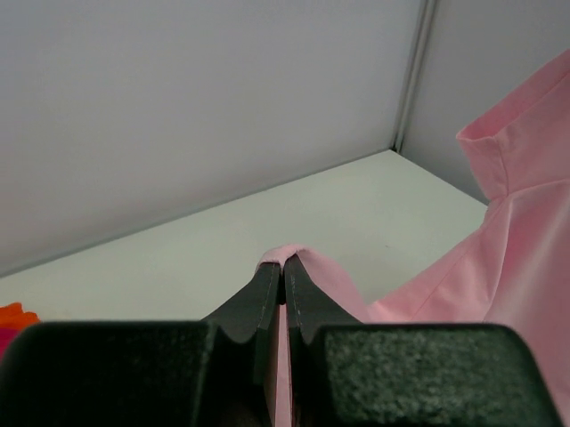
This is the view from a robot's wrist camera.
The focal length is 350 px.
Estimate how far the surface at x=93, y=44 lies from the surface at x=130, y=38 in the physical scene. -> 2.2 inches
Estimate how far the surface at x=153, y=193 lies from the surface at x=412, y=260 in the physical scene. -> 20.6 inches
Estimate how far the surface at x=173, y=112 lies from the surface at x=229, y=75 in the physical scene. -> 5.0 inches
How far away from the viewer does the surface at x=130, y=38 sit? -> 21.3 inches
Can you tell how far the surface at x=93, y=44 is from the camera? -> 20.5 inches
